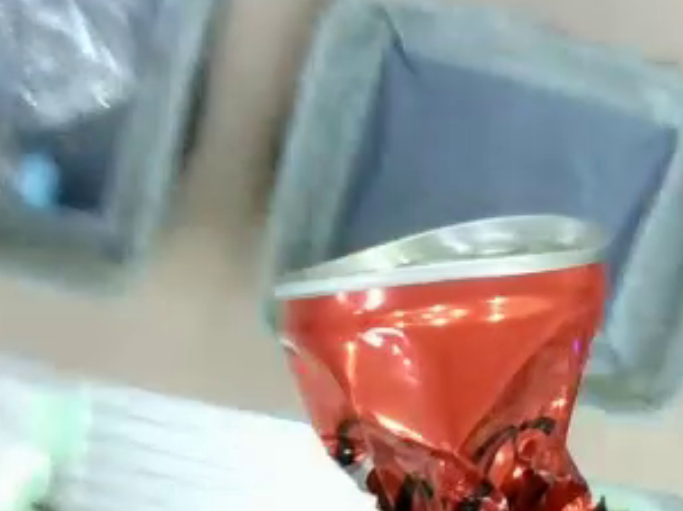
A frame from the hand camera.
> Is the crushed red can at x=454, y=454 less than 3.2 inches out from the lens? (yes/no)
no
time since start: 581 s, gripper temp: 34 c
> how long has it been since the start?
581 s
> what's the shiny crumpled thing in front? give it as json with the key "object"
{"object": "crushed can"}
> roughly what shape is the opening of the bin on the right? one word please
rectangular
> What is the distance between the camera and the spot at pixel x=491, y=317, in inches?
4.6 inches
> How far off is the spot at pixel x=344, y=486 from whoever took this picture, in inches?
30.6 inches
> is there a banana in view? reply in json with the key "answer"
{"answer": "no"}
